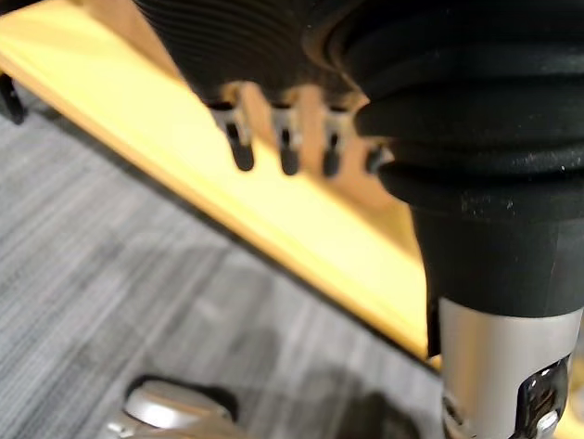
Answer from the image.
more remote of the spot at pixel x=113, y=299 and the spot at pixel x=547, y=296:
The spot at pixel x=113, y=299
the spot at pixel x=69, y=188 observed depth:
502 millimetres
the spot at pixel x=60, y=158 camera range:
515 millimetres
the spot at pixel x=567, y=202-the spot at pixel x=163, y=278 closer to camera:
The spot at pixel x=567, y=202
